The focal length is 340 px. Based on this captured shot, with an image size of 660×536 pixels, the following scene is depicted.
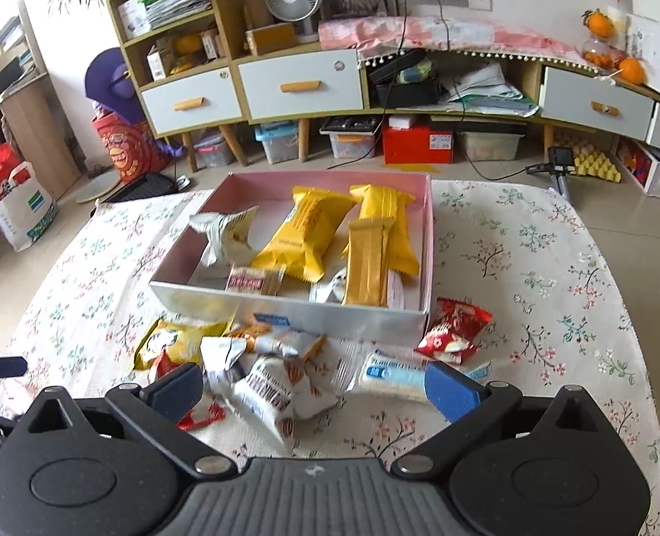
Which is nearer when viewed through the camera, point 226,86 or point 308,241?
point 308,241

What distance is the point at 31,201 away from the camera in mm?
1068

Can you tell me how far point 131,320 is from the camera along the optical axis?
32.3 cm

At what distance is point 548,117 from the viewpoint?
2.644 ft

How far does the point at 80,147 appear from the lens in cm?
144.2

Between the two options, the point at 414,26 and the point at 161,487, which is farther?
the point at 414,26

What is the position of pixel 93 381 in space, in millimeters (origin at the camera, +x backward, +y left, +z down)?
(-271, 236, 111)

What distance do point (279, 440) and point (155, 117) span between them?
119.9 centimetres

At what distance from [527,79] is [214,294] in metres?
1.064

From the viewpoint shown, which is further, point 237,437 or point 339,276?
point 339,276

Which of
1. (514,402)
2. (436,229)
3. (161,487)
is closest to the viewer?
(161,487)

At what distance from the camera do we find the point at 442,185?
1.361ft

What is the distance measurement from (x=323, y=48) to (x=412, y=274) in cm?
81.6

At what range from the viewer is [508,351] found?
246 mm

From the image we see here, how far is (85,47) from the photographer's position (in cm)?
100.9

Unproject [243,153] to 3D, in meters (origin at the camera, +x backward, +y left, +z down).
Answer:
(-1.158, 0.306, -0.412)

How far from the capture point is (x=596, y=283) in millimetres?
275

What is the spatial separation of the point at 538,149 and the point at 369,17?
73.0 cm

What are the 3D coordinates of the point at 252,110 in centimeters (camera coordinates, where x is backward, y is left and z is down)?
(-98.8, 23.7, -50.0)

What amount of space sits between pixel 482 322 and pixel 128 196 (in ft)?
4.416

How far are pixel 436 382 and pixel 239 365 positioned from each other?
0.167 meters

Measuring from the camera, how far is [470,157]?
3.309 feet

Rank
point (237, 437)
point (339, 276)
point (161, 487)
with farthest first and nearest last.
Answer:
point (339, 276), point (237, 437), point (161, 487)
